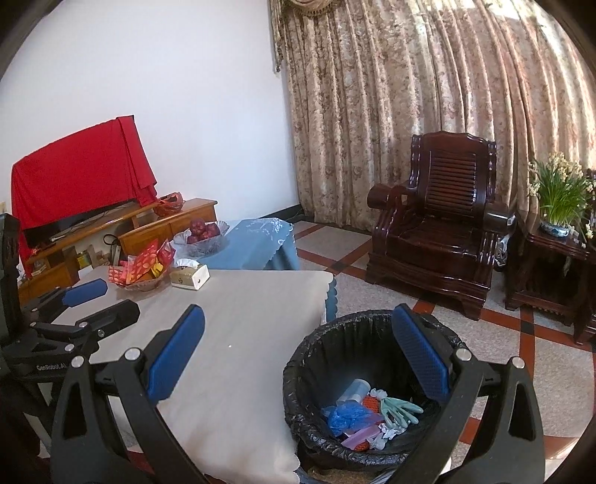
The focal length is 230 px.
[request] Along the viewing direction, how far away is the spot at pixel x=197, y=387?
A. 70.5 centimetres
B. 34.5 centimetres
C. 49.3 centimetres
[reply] B
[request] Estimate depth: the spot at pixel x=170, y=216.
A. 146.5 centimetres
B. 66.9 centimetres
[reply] A
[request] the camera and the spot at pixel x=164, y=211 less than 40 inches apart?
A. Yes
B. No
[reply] B
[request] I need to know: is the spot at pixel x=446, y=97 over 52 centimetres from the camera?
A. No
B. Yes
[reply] B
